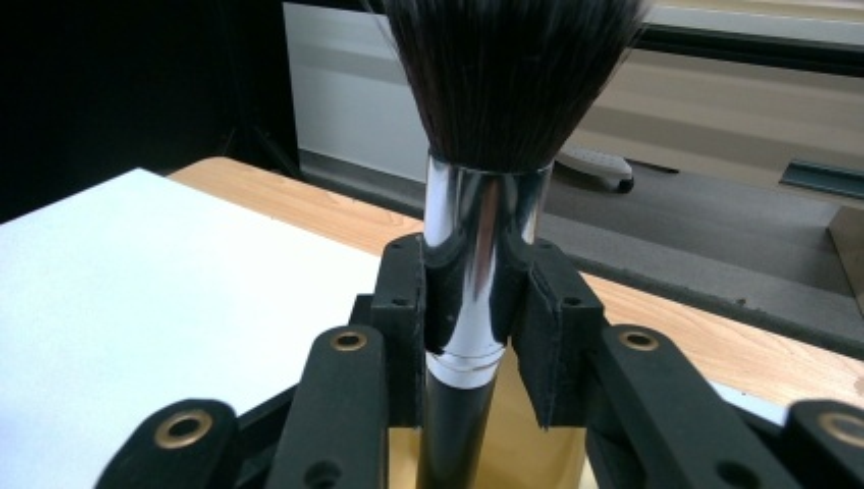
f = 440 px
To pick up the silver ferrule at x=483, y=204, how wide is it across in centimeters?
roughly 1.9 cm
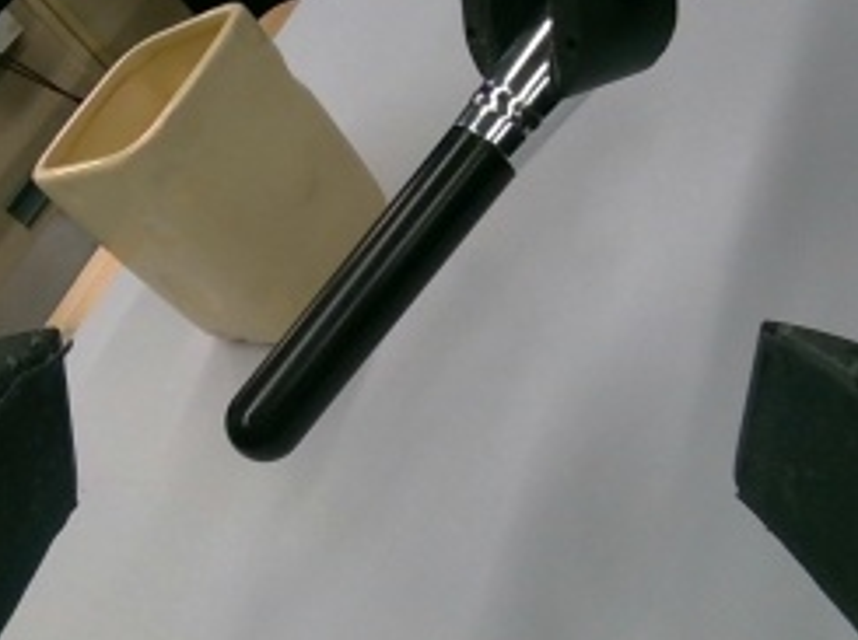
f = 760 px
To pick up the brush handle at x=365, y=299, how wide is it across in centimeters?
roughly 1.5 cm
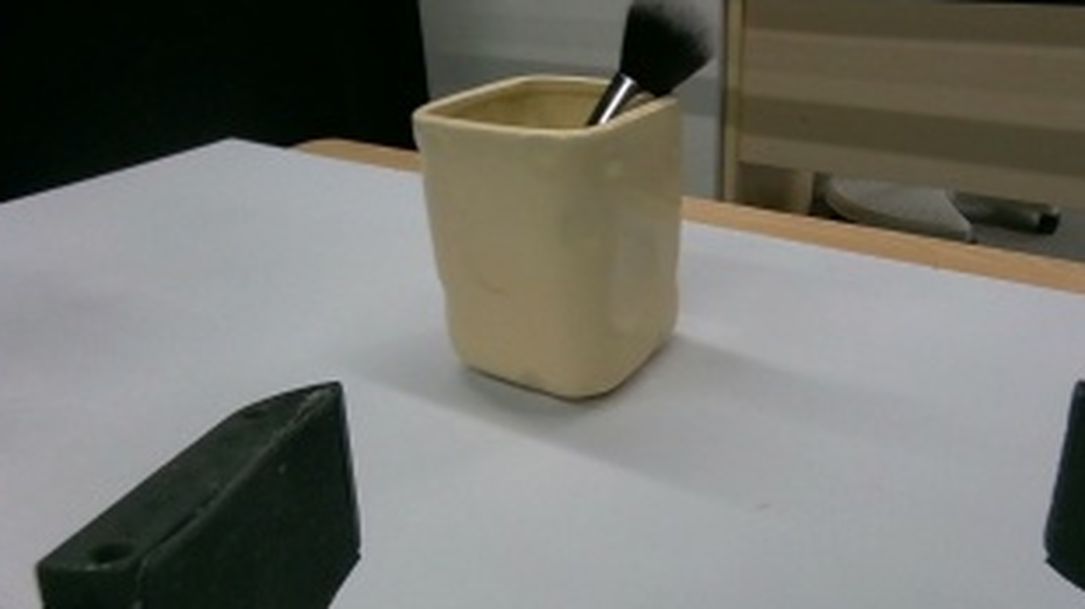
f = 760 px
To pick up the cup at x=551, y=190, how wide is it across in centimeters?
roughly 9.5 cm
